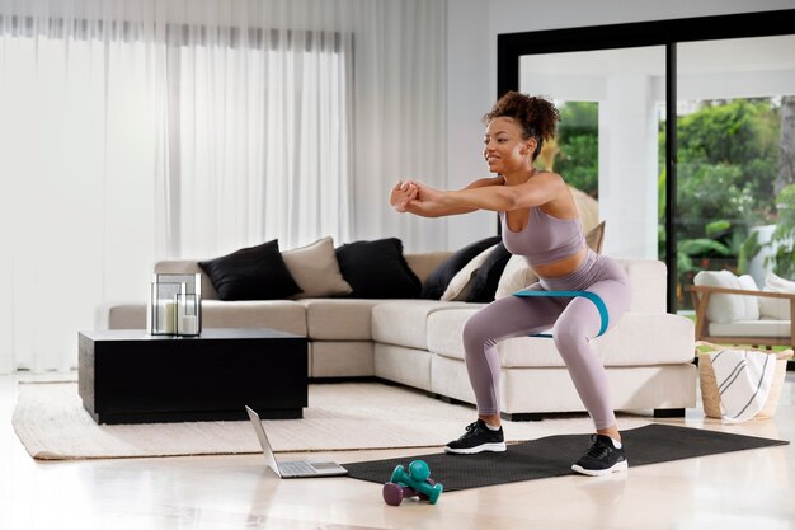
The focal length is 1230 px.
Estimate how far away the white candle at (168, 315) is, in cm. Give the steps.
Edges: (167, 299), (167, 335)
Actual span ≈ 14.9 cm
Span in the image = 335 − 299 = 36 px
Depth = focal length × actual span ÷ span in the image = 1230 × 14.9 ÷ 36 = 509.1 cm
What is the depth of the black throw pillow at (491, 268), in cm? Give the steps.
Edges: (501, 241), (477, 302)
Actual span ≈ 34.0 cm
Span in the image = √((501 − 477)² + (302 − 241)²) = 66 px
Depth = focal length × actual span ÷ span in the image = 1230 × 34.0 ÷ 66 = 633.6 cm
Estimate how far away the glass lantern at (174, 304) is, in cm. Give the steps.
Edges: (174, 273), (174, 335)
Actual span ≈ 26.4 cm
Span in the image = 335 − 273 = 62 px
Depth = focal length × actual span ÷ span in the image = 1230 × 26.4 ÷ 62 = 523.7 cm
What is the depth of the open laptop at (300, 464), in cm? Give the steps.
Edges: (245, 409), (347, 473)
Actual span ≈ 35.9 cm
Span in the image = √((347 − 245)² + (473 − 409)²) = 120 px
Depth = focal length × actual span ÷ span in the image = 1230 × 35.9 ÷ 120 = 368.0 cm
